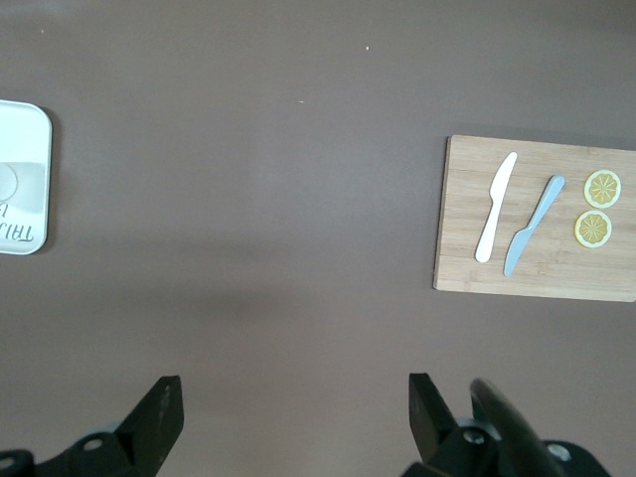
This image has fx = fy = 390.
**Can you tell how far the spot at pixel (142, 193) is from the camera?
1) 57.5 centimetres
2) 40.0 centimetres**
1)

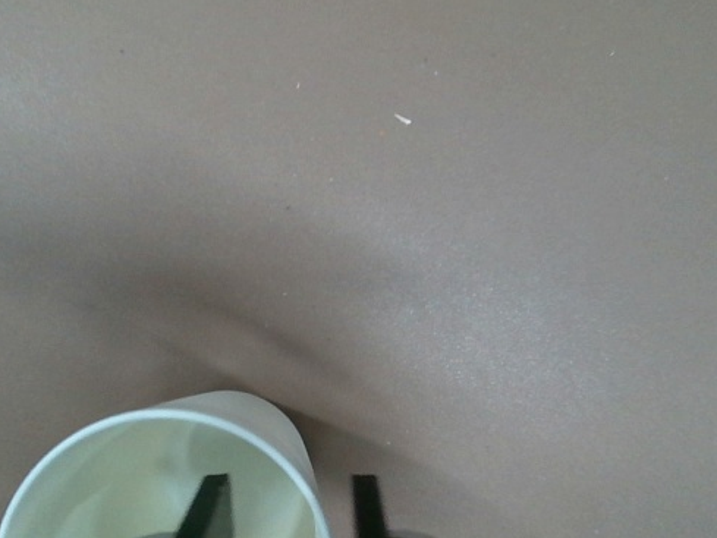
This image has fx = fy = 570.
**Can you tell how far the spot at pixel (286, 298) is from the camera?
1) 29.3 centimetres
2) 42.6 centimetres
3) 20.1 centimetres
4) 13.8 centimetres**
3)

